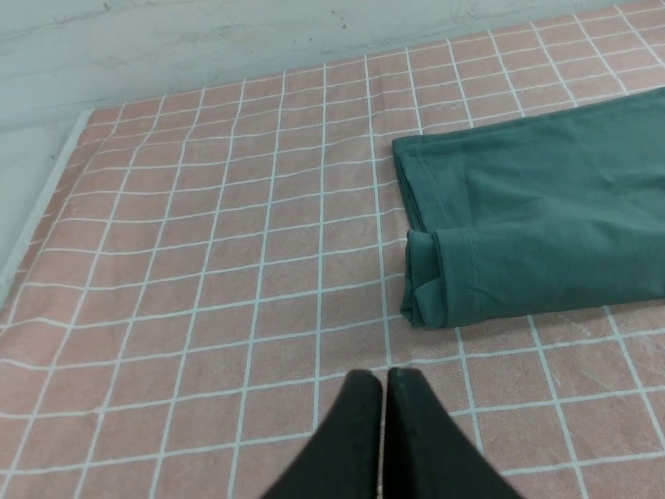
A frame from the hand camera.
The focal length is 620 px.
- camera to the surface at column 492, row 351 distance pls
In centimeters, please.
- About 38.7 cm from the camera.
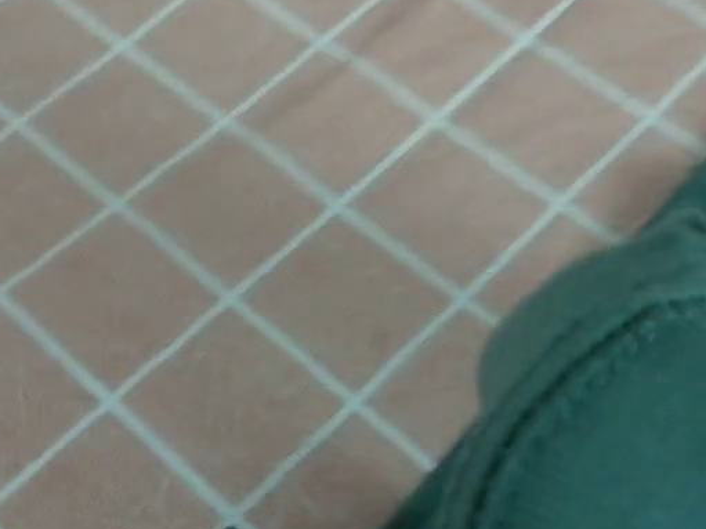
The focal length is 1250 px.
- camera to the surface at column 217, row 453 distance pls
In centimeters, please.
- About 30.9 cm from the camera.
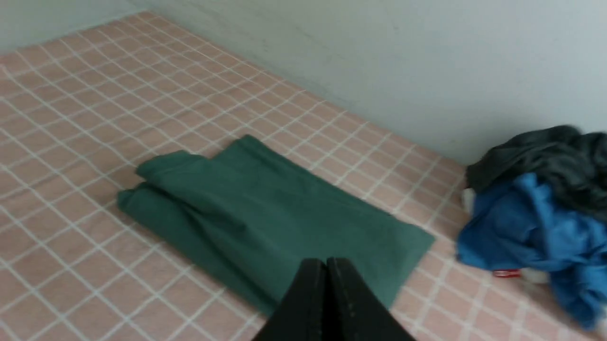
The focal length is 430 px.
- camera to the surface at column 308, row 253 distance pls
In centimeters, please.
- About 51.5 cm from the camera.
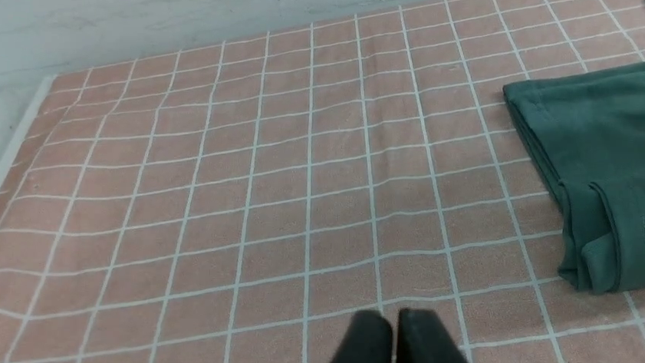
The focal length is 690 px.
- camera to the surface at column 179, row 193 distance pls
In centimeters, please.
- About 56.0 cm from the camera.
